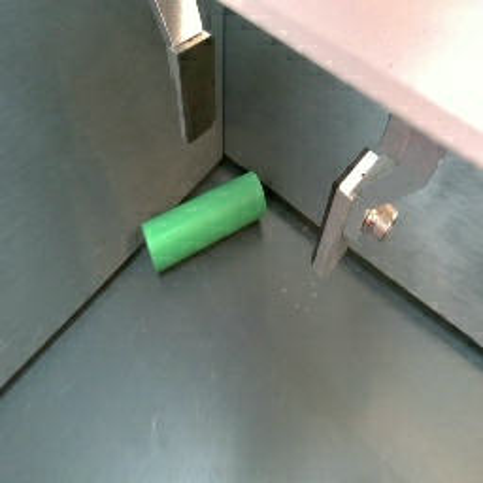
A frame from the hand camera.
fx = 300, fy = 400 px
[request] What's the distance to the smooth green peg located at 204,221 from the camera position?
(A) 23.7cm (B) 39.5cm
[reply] A
